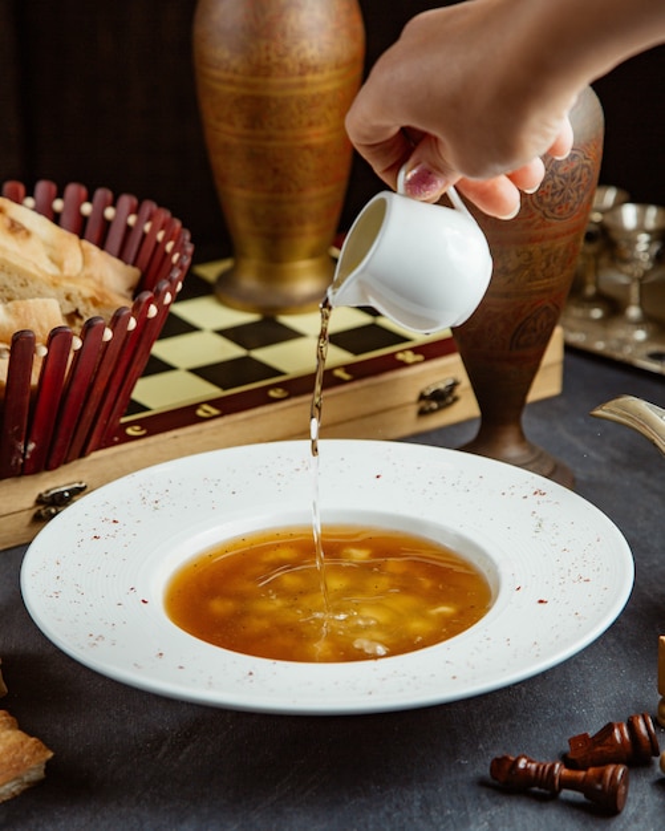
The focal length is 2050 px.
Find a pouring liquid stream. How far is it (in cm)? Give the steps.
Location: (315, 452)
Edges: (323, 635), (325, 298)
Size in pixels = √((325 - 323)² + (635 - 298)²) = 337 px
Actual size ≈ 16.6 cm
Distance = focal length × actual size / size in pixels = 2050 × 16.6 / 337 = 101.0 cm
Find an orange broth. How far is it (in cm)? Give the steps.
Location: (356, 595)
Edges: (165, 598), (491, 592)
Size in pixels = √((491 - 165)² + (598 - 592)²) = 326 px
Actual size ≈ 15.0 cm
Distance = focal length × actual size / size in pixels = 2050 × 15.0 / 326 = 94.3 cm
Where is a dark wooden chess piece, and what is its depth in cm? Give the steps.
Location: (564, 778)
Edges: (490, 766), (627, 790)
Size in pixels = √((627 - 490)² + (790 - 766)²) = 139 px
Actual size ≈ 5.8 cm
Distance = focal length × actual size / size in pixels = 2050 × 5.8 / 139 = 85.5 cm
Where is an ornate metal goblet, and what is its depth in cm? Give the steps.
Location: (590, 260)
Edges: (582, 320), (607, 185)
Size in pixels = √((607 - 582)² + (320 - 185)²) = 137 px
Actual size ≈ 9.3 cm
Distance = focal length × actual size / size in pixels = 2050 × 9.3 / 137 = 139.2 cm
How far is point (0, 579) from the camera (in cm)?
103.9
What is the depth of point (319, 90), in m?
1.289
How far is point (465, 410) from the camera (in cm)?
123.4
